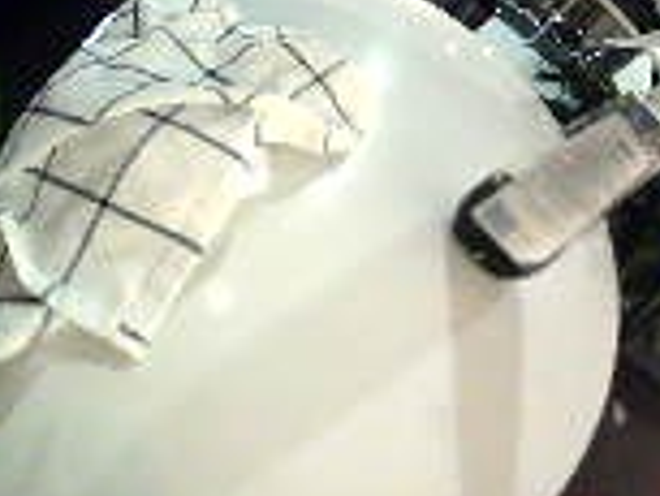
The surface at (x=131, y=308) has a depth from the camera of 13.5 cm.
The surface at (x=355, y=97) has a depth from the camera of 24.4 cm.
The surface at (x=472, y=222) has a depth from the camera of 19.6 cm.
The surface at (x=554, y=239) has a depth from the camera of 17.1 cm.
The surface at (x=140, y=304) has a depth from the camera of 13.7 cm.
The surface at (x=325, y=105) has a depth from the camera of 22.8 cm.
